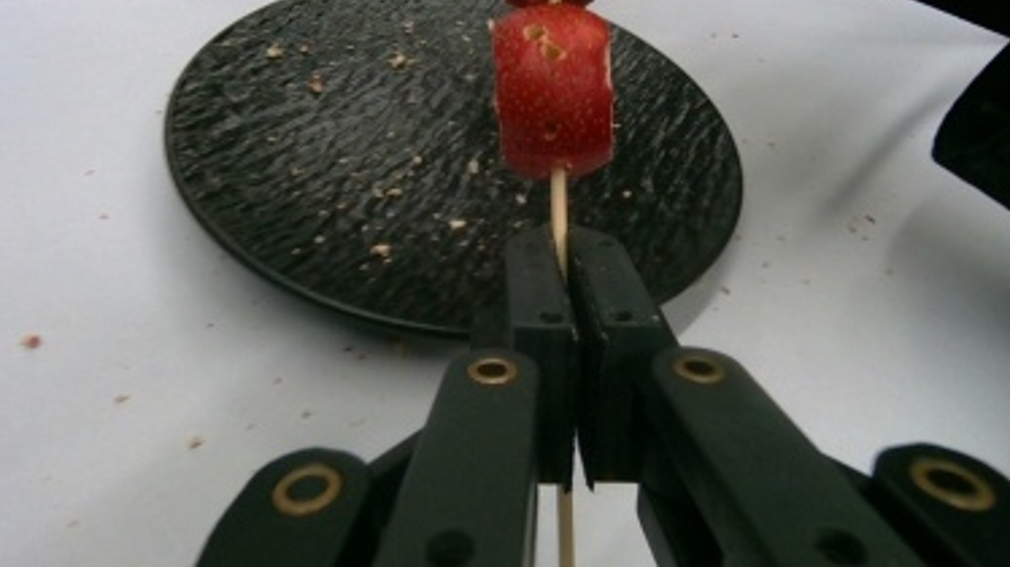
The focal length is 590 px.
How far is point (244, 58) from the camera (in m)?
0.23
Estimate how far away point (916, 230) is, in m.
0.25
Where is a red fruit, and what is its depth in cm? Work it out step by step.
Location: (549, 36)
Opposite edges: (550, 6), (556, 165)
Size in the image = sqrt((556 - 550)^2 + (165 - 6)^2) = 159 px
Physical size: about 2.5 cm
Distance from the camera = focal length * physical size / size in the image = 590 * 2.5 / 159 = 9.3 cm
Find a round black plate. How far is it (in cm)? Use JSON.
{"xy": [344, 182], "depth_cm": 20.0}
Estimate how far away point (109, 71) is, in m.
0.24
